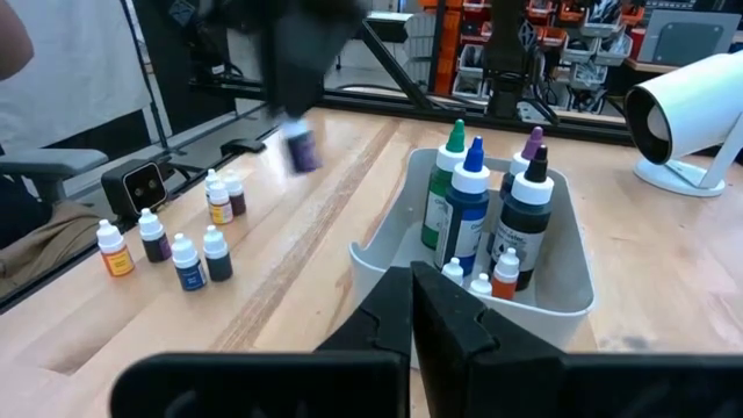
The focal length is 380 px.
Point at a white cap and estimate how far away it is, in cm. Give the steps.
Pixel: (215, 244)
Edge pixels: (215, 229), (215, 258)
Span in the image = 258 - 229 = 29 px
True span ≈ 2.3 cm
Depth = focal length * true span / span in the image = 380 * 2.3 / 29 = 30.1 cm
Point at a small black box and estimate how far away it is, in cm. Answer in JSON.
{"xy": [132, 184], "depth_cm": 36.7}
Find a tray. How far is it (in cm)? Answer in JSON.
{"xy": [569, 289], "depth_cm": 24.7}
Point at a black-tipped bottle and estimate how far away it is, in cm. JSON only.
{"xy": [527, 208], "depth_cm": 27.1}
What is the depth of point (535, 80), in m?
0.643
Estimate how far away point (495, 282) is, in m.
0.288
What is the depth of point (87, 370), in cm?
23.6
